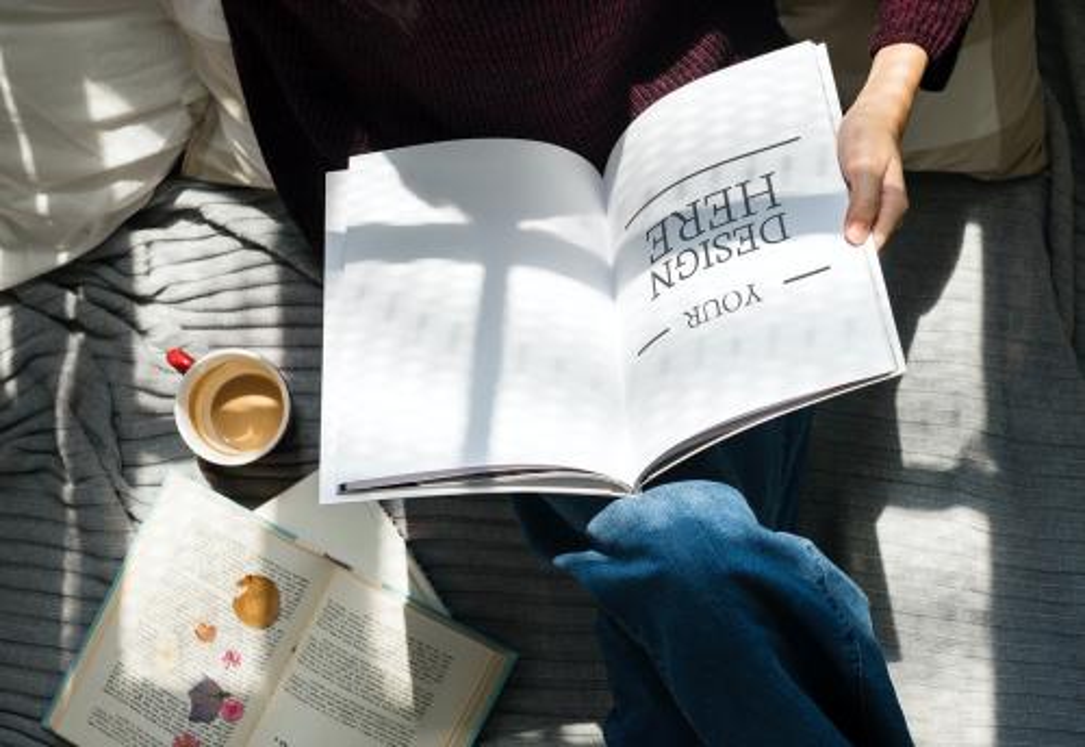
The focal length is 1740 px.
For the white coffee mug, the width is 0.10m.
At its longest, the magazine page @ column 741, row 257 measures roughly 0.24m.
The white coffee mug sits 1.48m from the camera.
